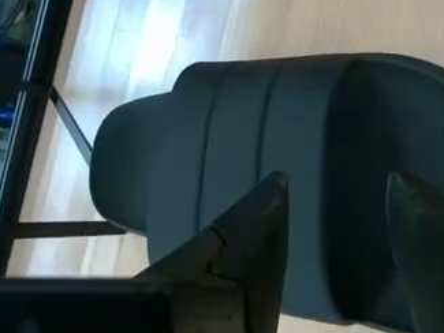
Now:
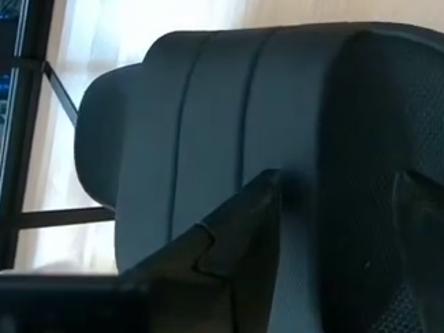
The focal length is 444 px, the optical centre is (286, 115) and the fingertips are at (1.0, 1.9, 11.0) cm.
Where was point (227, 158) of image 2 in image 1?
[246, 171]
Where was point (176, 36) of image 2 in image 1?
[202, 65]
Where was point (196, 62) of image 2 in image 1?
[220, 86]
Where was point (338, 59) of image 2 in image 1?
[341, 82]
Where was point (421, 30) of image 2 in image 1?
[408, 59]
